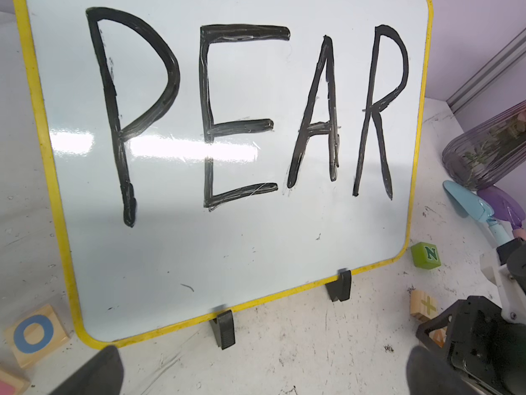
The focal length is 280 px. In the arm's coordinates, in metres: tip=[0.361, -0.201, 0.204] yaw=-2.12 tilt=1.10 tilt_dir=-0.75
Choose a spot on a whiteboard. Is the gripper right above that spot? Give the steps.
Whiteboard: at (181, 52)
Where the gripper would land: (188, 388)
Gap right in the image ≈ -0.057 m
Gap up in the image ≈ 0.181 m
Image right, in the arm's axes = (cos(yaw), sin(yaw)) = (cos(-2.12), sin(-2.12)) = (-0.522, -0.853)
Image up, in the arm's axes = (-sin(yaw), cos(yaw)) = (0.853, -0.522)
Move = gap right · image right + gap up · image up = -0.057 · (-0.522, -0.853) + 0.181 · (0.853, -0.522) = (0.184, -0.046) m
New position = tip + move = (0.361, -0.201) + (0.184, -0.046) = (0.545, -0.247) m
Distance to move = √(0.184² + (-0.046)²) = 0.190 m
Lined up (within 0.02 m)? 0.190 ≥ 0.02, so no
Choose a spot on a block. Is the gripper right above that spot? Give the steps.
Block: at (35, 336)
Where the gripper would land: (188, 388)
Gap right in the image ≈ -0.118 m
Gap up in the image ≈ 0.028 m
Image right, in the arm's axes = (cos(yaw), sin(yaw)) = (cos(-2.12), sin(-2.12)) = (-0.522, -0.853)
Image up, in the arm's axes = (-sin(yaw), cos(yaw)) = (0.853, -0.522)
Move = gap right · image right + gap up · image up = -0.118 · (-0.522, -0.853) + 0.028 · (0.853, -0.522) = (0.085, 0.086) m
New position = tip + move = (0.361, -0.201) + (0.085, 0.086) = (0.446, -0.115) m
Distance to move = √(0.085² + 0.086²) = 0.121 m
Lined up (within 0.02 m)? 0.121 ≥ 0.02, so no
